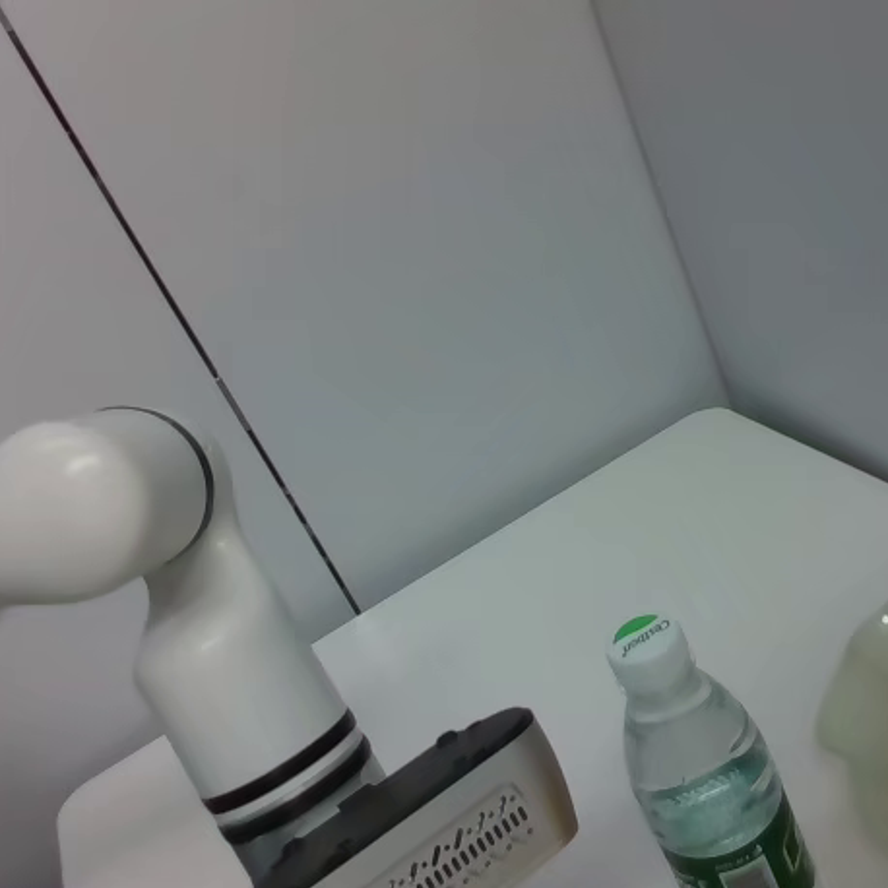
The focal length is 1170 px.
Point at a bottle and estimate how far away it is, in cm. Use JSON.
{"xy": [704, 776], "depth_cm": 47.6}
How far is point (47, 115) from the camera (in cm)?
74.1
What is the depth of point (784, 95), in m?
0.68
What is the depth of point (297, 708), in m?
0.45
